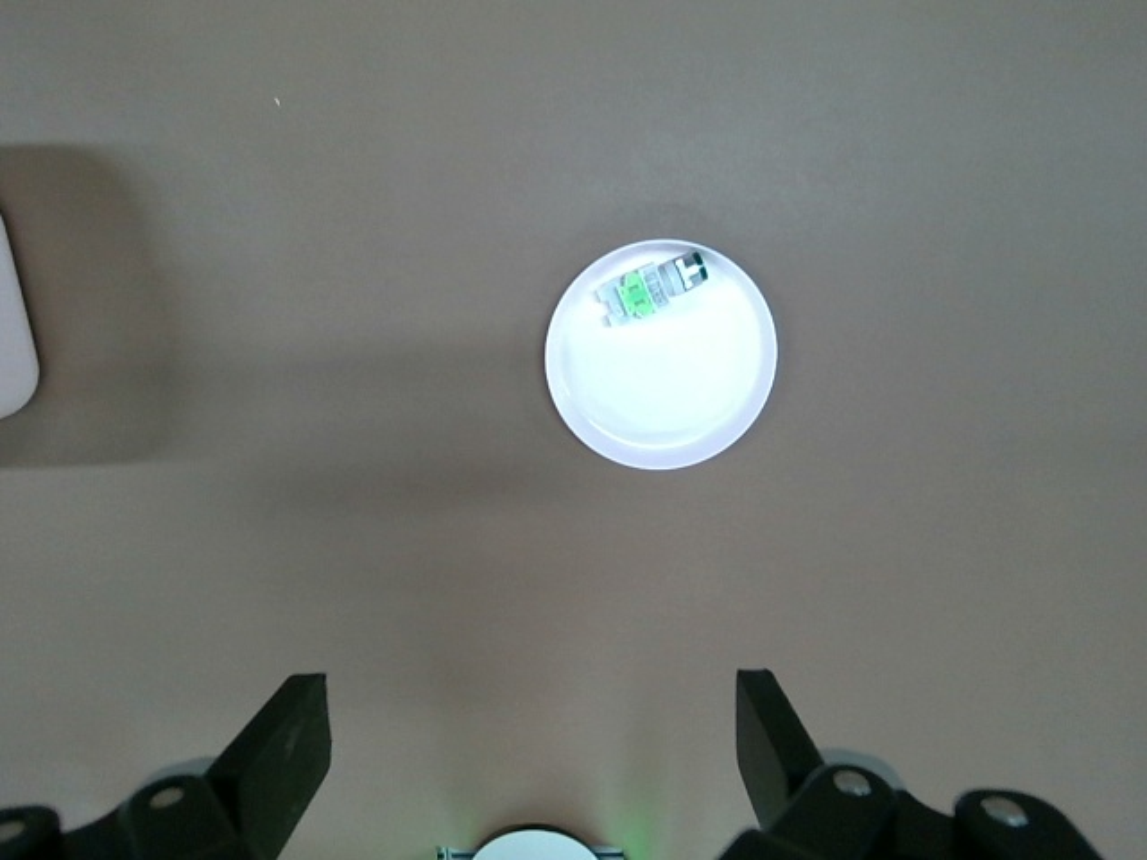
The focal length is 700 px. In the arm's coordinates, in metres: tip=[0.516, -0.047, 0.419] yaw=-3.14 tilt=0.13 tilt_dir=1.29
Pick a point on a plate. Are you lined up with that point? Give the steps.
Plate: pixel (664, 389)
Going straight down, the gripper lands at: (577, 384)
Gap right in the image ≈ 0.071 m
Gap up in the image ≈ -0.005 m
Image right, in the arm's axes = (cos(yaw), sin(yaw)) = (cos(-3.14), sin(-3.14)) = (-1.000, -0.002)
Image up, in the arm's axes = (-sin(yaw), cos(yaw)) = (0.002, -1.000)
Move = gap right × image right + gap up × image up = 0.071 × (-1.000, -0.002) + (-0.005) × (0.002, -1.000) = (-0.071, 0.005) m
Target = tip + move = (0.516, -0.047) + (-0.071, 0.005) = (0.445, -0.042) m
Length of the move = √((-0.071)² + 0.005²) = 0.071 m
Lined up (within 0.02 m)? 0.071 ≥ 0.02, so no
